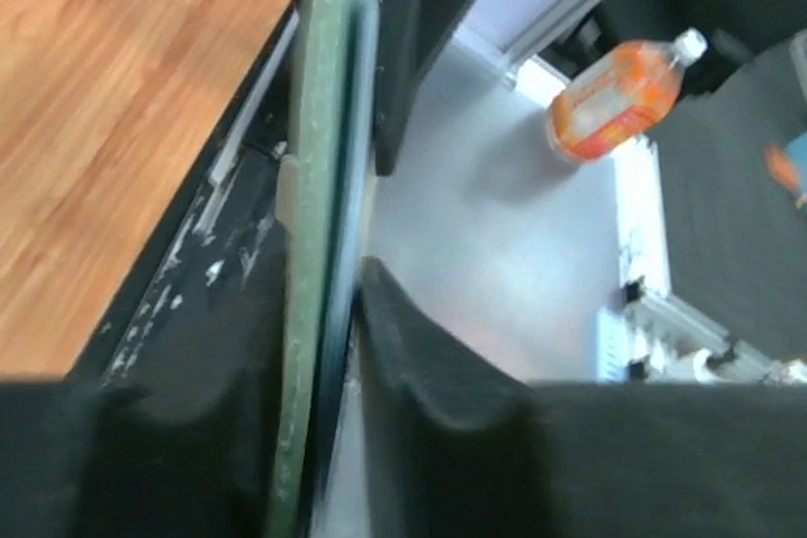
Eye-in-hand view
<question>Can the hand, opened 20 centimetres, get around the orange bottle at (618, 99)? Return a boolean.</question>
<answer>true</answer>
